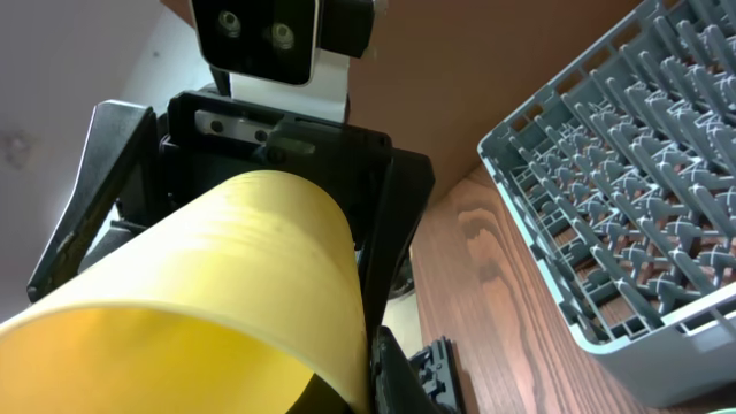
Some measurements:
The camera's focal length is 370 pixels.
Ranking point (162,101) and point (569,353) by distance from the camera, which comes out farther?
Options: point (569,353) | point (162,101)
=> point (162,101)
Ranking point (205,268) and point (353,163) by distance from the camera, which comes out farther?
Options: point (205,268) | point (353,163)
=> point (353,163)
Ranking point (35,117) and point (209,183) by distance from the camera, which comes out farther?
Options: point (209,183) | point (35,117)
=> point (35,117)
Estimate depth: point (40,181).
Options: 124.9cm | 478.1cm | 244.4cm
=> 244.4cm
Distance, point (205,268) to point (569,353)?
Options: 26.7cm | 94.6cm | 50.3cm
=> 50.3cm
